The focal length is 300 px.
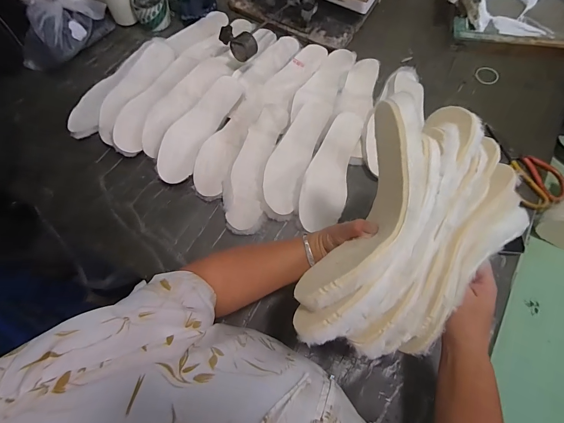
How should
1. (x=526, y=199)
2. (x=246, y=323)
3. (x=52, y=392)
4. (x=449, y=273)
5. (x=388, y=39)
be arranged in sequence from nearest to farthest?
(x=52, y=392) → (x=449, y=273) → (x=246, y=323) → (x=526, y=199) → (x=388, y=39)

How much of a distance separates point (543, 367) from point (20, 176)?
119.0 cm

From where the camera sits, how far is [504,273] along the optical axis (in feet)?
1.701

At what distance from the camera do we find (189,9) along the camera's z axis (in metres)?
0.754

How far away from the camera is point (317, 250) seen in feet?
1.430

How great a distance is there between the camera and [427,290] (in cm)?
33.8

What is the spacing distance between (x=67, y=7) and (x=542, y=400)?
1.372m

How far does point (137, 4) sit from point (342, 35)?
0.514m

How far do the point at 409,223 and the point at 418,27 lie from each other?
67.1 centimetres

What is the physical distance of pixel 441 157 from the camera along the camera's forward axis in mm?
317

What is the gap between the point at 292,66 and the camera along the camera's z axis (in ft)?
2.279

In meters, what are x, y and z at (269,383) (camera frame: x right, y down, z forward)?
(-0.013, 0.175, 0.304)

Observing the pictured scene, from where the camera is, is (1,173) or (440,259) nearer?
(440,259)

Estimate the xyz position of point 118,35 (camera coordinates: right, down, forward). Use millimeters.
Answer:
(-417, -448, 759)

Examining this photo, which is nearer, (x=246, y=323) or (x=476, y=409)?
(x=476, y=409)

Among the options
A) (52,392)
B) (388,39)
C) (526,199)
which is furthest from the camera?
(388,39)

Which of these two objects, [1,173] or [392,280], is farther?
[1,173]

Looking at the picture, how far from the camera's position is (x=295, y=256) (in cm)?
44.0

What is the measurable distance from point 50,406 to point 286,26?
0.828m

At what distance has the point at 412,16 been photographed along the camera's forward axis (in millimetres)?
764

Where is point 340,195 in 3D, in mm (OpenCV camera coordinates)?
(110, -30, 564)

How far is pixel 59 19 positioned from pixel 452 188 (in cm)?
86.3

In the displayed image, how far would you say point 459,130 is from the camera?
0.336 meters
